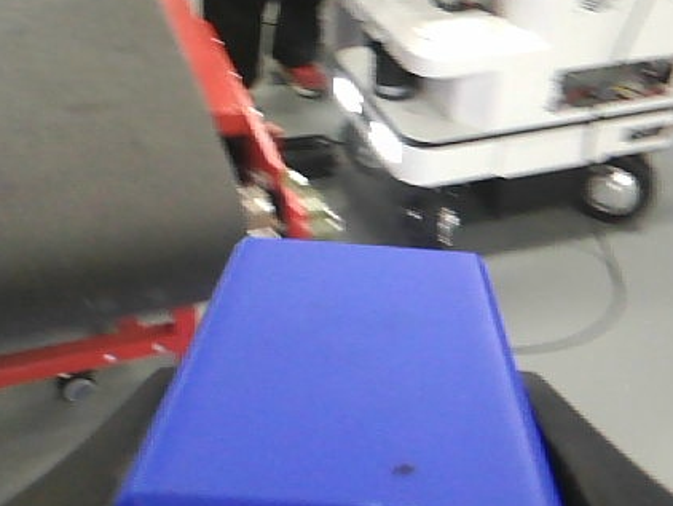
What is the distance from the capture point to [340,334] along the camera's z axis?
0.112 metres

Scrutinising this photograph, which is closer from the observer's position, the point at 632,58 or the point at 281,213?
the point at 281,213

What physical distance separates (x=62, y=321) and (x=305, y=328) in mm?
499

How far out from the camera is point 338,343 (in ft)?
0.358

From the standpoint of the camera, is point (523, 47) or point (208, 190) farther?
point (523, 47)

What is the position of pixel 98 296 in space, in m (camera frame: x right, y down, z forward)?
(-0.170, 0.031, 0.571)

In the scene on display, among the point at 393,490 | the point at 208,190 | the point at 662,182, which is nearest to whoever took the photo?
the point at 393,490

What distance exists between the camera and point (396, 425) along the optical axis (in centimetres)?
9.4

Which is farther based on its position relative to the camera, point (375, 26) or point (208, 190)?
point (375, 26)

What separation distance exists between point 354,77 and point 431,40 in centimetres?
37.9

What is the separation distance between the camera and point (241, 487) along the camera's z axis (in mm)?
84

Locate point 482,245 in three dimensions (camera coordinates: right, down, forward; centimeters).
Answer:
(35.3, -2.0, 190.3)

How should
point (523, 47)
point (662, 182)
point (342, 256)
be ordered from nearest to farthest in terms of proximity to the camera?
point (342, 256)
point (523, 47)
point (662, 182)

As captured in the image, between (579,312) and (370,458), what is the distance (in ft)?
5.644

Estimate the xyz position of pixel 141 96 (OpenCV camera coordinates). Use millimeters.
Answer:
(-175, -141, 711)

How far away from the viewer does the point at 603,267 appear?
1.857 meters

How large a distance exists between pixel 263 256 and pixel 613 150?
1835mm

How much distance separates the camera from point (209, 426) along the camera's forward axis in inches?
3.65

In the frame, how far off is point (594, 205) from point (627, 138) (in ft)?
0.695

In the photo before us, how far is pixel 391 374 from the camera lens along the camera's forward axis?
103 mm

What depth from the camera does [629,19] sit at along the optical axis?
1.615 metres

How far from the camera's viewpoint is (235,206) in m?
0.601

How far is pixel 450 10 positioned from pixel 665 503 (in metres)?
1.681
